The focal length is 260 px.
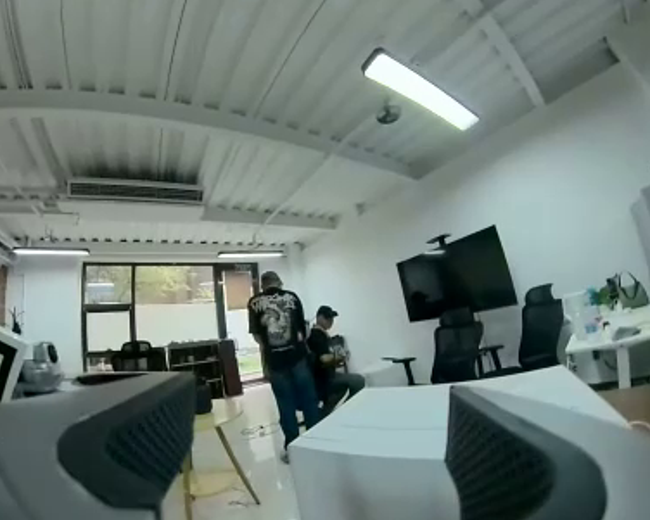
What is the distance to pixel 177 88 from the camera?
1693 millimetres

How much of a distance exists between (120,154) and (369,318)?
3826 millimetres

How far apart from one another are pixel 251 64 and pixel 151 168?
1690 mm

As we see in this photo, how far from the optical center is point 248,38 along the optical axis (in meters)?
1.441

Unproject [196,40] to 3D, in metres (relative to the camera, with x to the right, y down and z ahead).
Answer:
(-0.899, -1.513, 1.346)

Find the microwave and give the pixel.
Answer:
(408,498)

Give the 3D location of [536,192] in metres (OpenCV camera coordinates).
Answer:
(2.170, -0.645, 2.207)

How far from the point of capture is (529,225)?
2.280 m

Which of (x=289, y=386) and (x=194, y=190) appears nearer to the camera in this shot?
(x=289, y=386)

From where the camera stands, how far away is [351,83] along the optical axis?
1999 mm

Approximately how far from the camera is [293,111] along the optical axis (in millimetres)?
2225

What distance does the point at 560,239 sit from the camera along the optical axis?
204.9 centimetres

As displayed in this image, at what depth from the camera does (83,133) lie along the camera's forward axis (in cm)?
176.5

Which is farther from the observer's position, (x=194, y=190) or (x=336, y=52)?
(x=194, y=190)

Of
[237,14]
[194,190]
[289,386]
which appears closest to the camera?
[237,14]

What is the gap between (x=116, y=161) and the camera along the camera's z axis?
2249 millimetres

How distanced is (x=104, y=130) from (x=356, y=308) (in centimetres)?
394.0

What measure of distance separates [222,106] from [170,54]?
0.662m
